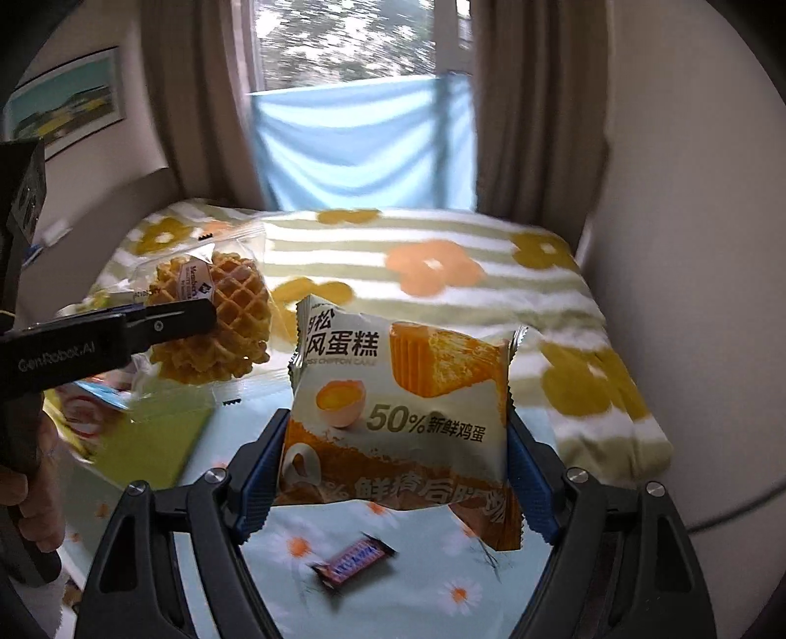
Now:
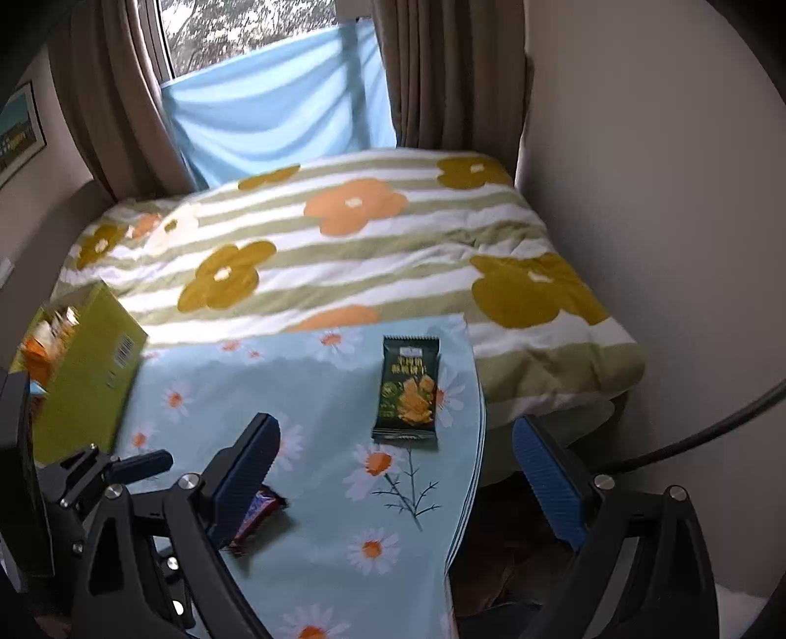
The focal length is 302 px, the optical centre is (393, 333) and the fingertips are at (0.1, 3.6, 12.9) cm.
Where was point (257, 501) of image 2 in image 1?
[365, 550]
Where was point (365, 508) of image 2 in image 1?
[457, 562]
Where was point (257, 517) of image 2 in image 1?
[364, 565]
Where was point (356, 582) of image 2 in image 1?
[440, 621]
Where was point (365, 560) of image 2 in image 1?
[451, 603]
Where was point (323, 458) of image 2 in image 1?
[428, 522]
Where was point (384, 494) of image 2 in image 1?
[474, 552]
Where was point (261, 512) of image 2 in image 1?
[368, 562]
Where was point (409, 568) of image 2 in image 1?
[487, 612]
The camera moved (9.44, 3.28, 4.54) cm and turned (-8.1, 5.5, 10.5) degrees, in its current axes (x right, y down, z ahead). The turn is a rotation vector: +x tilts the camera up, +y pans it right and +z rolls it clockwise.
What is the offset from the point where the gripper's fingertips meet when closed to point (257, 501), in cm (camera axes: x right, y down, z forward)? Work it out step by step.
Same point in image 1: (365, 550)
Lens distortion: too large to triangulate
Depth by eye ≈ 19.5 cm
Right of the camera ≈ -10.8 cm
Down from the camera ≈ 13.3 cm
From the fingertips = (right, down, depth) - fingertips = (-10.8, 13.3, 19.5) - (0.1, 3.6, 12.9) = (-10.9, 9.7, 6.6) cm
Between the fingers? no
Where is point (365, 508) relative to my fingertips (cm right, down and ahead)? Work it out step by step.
Same point in image 1: (457, 562)
Lens distortion: too large to triangulate
Depth by eye ≈ 20.4 cm
Right of the camera ≈ -2.1 cm
Down from the camera ≈ 13.5 cm
From the fingertips = (right, down, depth) - fingertips = (-2.1, 13.5, 20.4) - (0.1, 3.6, 12.9) = (-2.2, 9.9, 7.5) cm
Between the fingers? no
